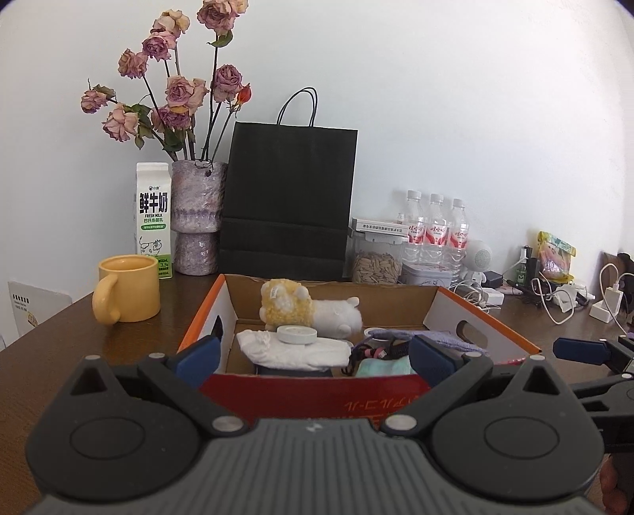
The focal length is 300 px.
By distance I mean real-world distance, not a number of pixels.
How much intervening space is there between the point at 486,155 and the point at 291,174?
0.529m

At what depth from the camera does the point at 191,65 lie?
0.573 metres

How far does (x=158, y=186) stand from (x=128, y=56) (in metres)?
0.291

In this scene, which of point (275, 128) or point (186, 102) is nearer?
point (186, 102)

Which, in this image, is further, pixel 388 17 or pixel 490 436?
pixel 388 17

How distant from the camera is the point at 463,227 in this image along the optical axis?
662mm

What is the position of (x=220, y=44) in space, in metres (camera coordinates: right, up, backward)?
(-0.151, 0.353, -0.359)

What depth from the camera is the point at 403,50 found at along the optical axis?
0.588m

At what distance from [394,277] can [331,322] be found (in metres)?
0.295

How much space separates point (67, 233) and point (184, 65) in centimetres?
58.4

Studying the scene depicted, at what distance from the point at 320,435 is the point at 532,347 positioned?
0.945 feet

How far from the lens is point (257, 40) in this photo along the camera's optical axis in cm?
56.8

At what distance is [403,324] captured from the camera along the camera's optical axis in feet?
1.438

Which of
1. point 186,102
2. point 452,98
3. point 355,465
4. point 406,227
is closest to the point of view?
point 355,465

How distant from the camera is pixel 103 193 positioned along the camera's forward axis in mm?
633

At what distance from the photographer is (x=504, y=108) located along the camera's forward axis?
2.061ft

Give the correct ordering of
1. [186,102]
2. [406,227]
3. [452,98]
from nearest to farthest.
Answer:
[186,102], [406,227], [452,98]

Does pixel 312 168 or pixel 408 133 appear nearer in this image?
pixel 312 168

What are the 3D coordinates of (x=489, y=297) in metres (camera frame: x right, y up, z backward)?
(0.384, -0.072, -0.572)

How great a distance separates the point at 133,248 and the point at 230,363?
1.815 ft

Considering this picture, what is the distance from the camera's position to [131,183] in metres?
0.634

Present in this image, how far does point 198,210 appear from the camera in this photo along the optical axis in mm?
548

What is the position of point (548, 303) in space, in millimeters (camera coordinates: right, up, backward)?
(626, -104, -610)
